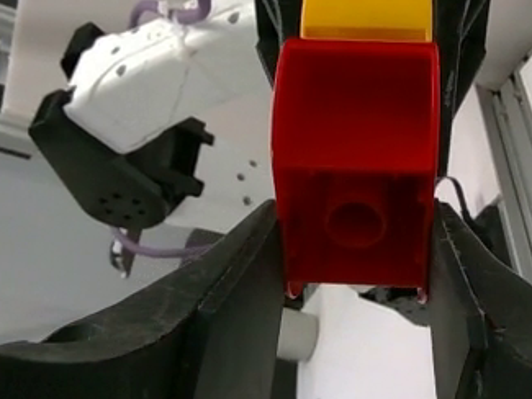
The range from the camera to the point at [221, 23] is 357 mm.
The extra depth of the point at [467, 113] over the red brick at [354, 162] is 668 mm.
Looking through the camera, the point at [224, 174] is about 501 mm away.
When the point at [501, 219] and the point at [385, 224] are compared by distance to the camera, the closer is the point at [385, 224].
Measured in 3D, the distance from the red brick at [354, 162] to the point at [501, 219] is 583 mm.
The scene depth at the point at [457, 232] is 115 mm.
